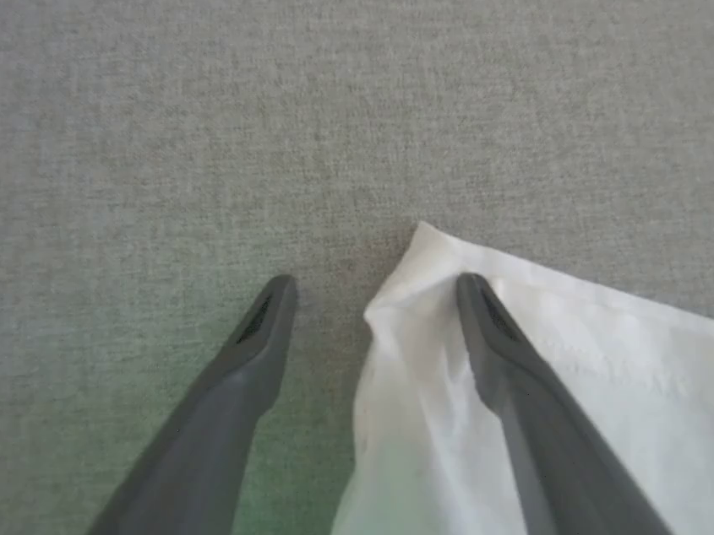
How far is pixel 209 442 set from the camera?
0.068m

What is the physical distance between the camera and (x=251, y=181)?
0.103 metres

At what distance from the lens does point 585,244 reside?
10.6 centimetres

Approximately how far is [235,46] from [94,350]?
0.084 meters

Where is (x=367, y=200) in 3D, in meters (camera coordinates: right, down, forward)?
(0.003, -0.017, 0.105)

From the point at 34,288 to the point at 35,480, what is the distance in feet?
0.146

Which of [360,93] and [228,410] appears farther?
[360,93]

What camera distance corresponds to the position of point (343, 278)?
0.104m

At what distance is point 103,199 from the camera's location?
10.0 centimetres

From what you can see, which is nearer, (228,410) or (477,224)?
(228,410)

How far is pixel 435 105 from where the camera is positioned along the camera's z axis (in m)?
0.108

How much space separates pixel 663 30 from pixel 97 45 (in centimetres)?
15.8

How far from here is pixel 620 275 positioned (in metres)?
0.106

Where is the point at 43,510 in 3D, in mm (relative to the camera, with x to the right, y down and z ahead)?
(-73, 57, 94)

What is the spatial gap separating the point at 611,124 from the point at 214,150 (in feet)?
0.348

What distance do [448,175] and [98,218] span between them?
88 mm

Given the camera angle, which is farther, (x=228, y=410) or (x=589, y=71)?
(x=589, y=71)

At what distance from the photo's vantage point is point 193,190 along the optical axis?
0.102m

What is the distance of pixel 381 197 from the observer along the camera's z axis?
105 millimetres

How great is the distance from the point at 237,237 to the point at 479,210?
0.062 meters

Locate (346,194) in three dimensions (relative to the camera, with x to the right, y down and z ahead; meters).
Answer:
(-0.003, -0.019, 0.104)
